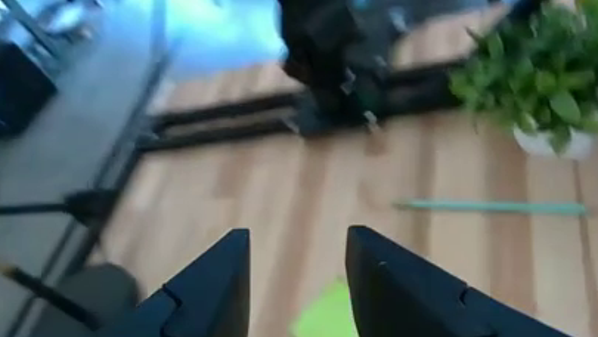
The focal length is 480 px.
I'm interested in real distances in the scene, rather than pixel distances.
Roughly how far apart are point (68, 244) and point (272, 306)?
6.487 ft

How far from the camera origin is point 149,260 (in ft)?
2.07

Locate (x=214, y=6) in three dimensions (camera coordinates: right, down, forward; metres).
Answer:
(-0.565, -1.079, 3.147)

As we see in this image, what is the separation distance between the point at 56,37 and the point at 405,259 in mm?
4416

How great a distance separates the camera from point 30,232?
2.36m

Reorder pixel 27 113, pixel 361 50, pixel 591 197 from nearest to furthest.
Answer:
pixel 591 197 < pixel 361 50 < pixel 27 113

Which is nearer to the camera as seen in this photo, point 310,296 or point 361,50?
point 310,296

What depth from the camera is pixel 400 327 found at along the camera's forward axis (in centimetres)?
7.6

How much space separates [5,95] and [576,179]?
11.305 feet

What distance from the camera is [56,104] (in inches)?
128.03

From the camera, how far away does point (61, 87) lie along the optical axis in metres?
3.41

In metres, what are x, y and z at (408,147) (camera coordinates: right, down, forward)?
(0.128, -0.025, 0.579)

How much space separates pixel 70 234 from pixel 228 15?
1.62 meters

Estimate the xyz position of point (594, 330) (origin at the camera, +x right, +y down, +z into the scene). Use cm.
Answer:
(22.5, 12.4, 38.5)

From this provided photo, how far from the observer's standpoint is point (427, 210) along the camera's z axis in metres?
0.51

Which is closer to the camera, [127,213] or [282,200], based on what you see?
[282,200]

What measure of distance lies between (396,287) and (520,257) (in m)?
0.41

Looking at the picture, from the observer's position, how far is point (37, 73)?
3.21 m

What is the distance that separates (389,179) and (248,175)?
0.20 m

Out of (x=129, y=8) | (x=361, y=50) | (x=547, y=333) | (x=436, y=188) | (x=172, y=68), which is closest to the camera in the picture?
(x=547, y=333)

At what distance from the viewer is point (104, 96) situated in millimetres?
3012

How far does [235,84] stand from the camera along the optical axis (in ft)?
2.67

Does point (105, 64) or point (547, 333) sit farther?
point (105, 64)
